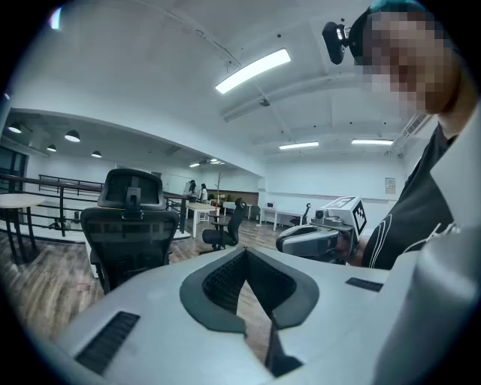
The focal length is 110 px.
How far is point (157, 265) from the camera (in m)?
0.579
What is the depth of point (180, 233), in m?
2.575
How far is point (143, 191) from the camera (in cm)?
45.0
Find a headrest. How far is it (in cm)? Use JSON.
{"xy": [143, 186], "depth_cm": 44.7}
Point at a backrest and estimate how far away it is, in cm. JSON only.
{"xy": [233, 228], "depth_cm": 176.6}
